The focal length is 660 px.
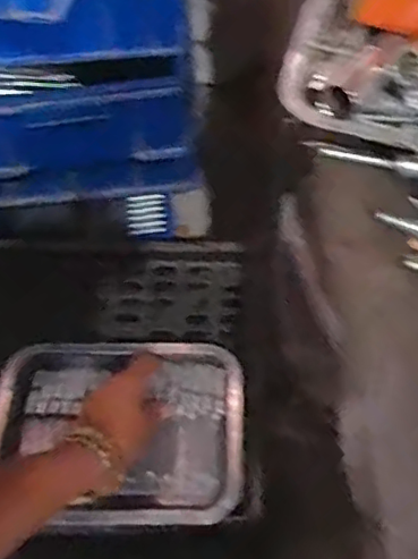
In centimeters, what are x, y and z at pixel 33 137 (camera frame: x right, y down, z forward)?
(-21.7, -17.7, 81.8)

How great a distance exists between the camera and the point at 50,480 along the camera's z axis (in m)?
0.548

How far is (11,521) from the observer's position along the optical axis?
521 millimetres

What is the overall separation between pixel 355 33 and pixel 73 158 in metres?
0.476

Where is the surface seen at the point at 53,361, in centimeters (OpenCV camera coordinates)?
(-17.6, 9.0, 77.7)

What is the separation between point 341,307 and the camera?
44.4 centimetres

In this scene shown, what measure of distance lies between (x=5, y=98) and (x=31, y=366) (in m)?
0.316

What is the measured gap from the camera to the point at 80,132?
826 millimetres

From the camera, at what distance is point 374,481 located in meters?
0.400

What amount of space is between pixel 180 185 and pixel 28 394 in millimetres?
442

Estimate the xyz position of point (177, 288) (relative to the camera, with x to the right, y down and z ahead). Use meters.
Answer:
(-0.040, 0.009, 0.864)

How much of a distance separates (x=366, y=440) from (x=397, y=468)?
0.023m

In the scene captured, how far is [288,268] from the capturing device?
91.5 centimetres

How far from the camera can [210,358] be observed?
770 millimetres

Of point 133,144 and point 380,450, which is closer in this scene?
point 380,450

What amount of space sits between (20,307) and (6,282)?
0.125 ft

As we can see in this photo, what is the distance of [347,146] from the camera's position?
1.635 ft

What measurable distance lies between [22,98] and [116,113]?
0.366 feet

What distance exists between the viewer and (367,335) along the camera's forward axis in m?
0.434
